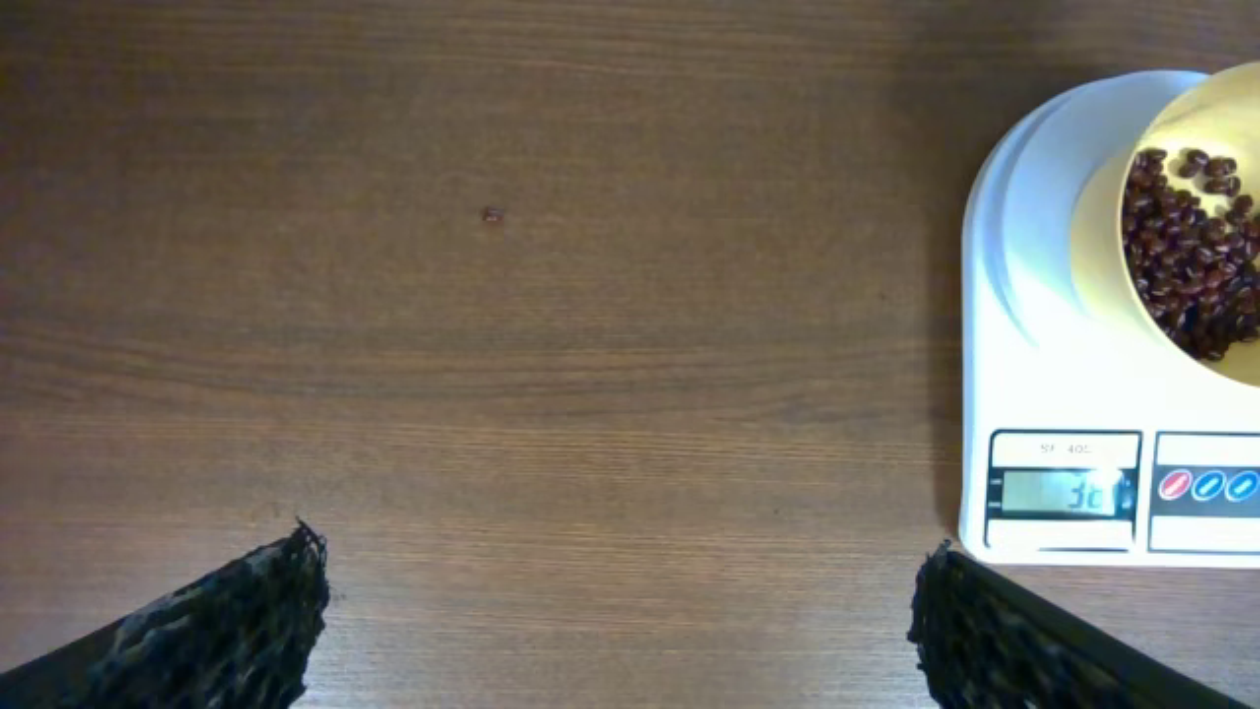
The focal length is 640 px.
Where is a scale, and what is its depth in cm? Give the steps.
Position in the image: (1109, 424)
Edge pixels: (1110, 79), (1110, 564)
Span in the image = 564 - 79 = 485 px
Real span ≈ 21.7 cm
Distance = focal length × real span / span in the image = 640 × 21.7 / 485 = 28.6 cm
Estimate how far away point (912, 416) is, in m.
0.308
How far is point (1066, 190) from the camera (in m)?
0.273
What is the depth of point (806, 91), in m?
0.318
